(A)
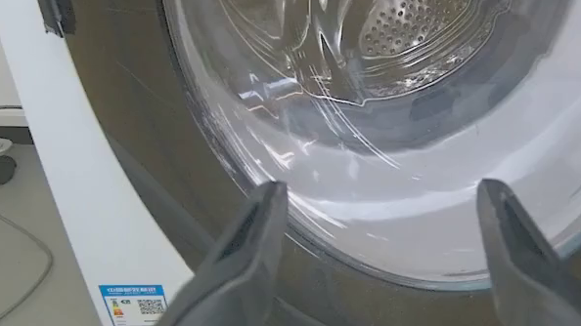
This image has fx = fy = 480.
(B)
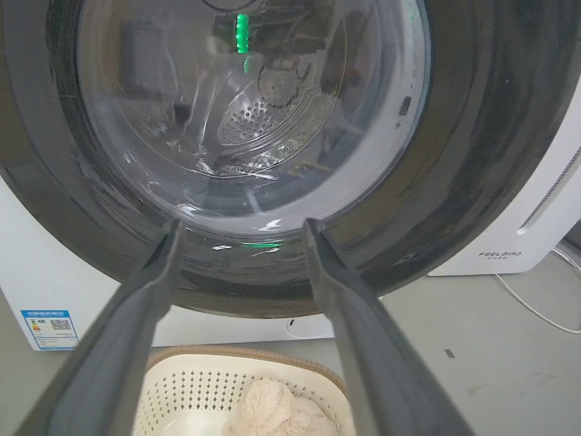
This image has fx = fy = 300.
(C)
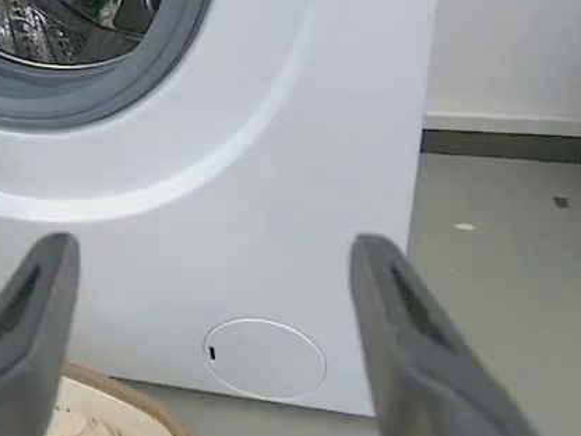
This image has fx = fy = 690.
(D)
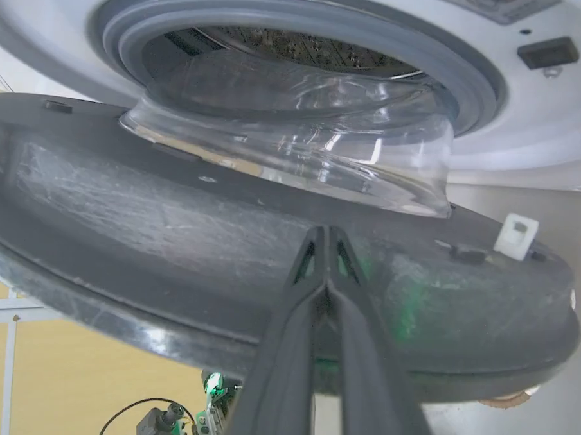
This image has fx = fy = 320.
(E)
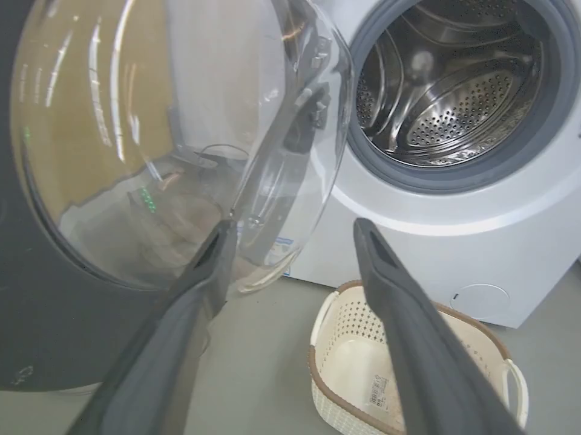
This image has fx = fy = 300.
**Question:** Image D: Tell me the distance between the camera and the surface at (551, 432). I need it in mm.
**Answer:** ~481 millimeters

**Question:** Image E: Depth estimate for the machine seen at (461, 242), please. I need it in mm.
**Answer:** ~547 millimeters

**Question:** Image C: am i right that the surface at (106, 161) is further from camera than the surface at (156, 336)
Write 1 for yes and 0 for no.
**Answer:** 0

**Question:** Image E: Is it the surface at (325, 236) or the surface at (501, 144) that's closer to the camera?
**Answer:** The surface at (501, 144)

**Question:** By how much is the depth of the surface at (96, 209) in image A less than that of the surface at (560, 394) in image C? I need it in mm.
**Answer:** 207 millimeters

